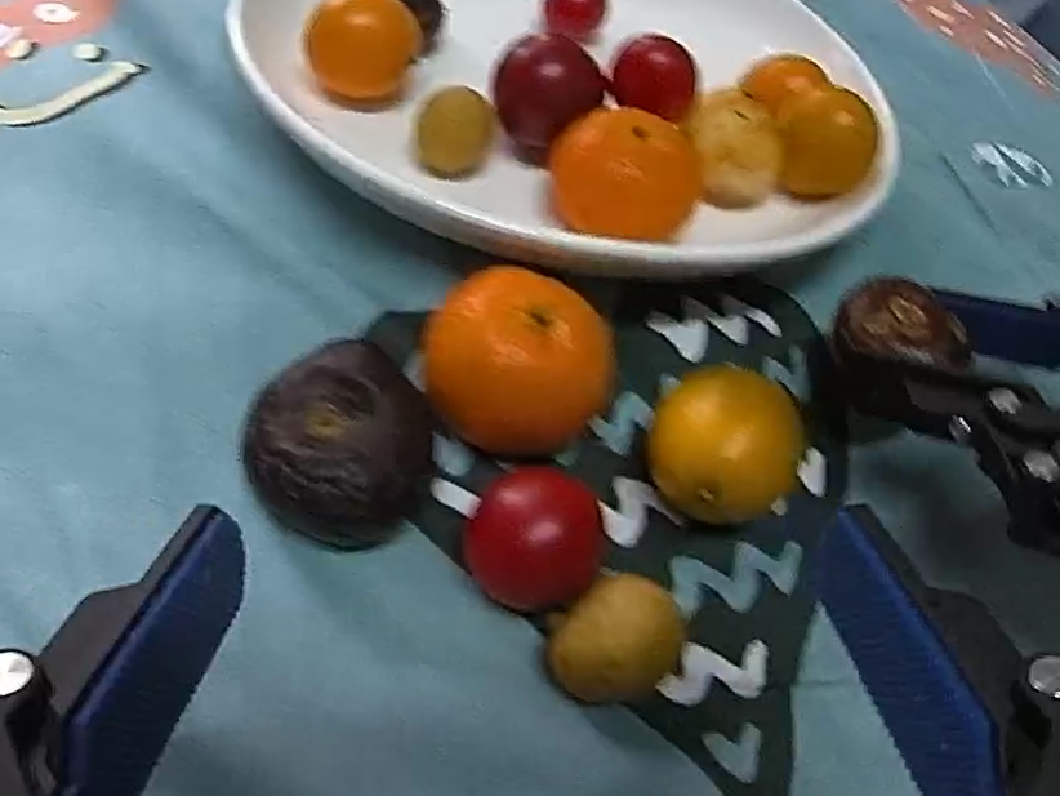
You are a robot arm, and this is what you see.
Operator: A mislabeled point sits on the red tomato at <531, 537> although it was supposed to mark the dark brown wrinkled fruit at <338, 432>. Is the mistake an offset to the right or left?
Robot: right
Operator: Which way, right or left, would the dark brown wrinkled fruit at <338, 432> travel in the picture if someone kicked it straight at the red tomato at <531, 537>?
Robot: right
